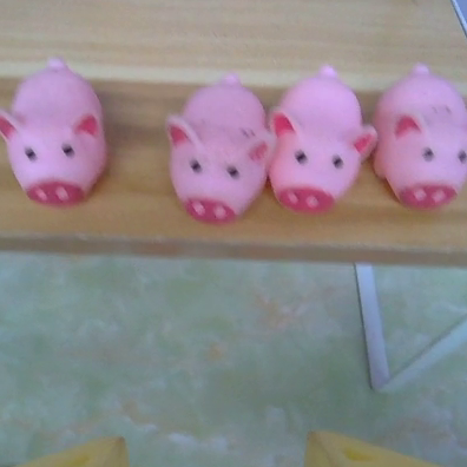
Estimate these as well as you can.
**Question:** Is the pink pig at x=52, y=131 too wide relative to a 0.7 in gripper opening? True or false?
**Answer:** True

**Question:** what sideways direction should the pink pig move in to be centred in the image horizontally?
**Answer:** Right

